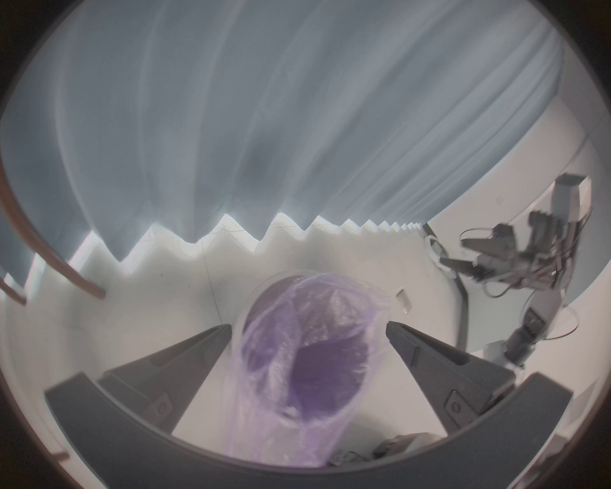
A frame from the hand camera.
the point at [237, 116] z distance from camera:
22.7cm.
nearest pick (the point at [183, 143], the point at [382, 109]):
The point at [183, 143].
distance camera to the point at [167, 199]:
27.4cm.
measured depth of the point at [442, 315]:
93.7cm.
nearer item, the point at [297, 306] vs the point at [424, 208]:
The point at [297, 306].
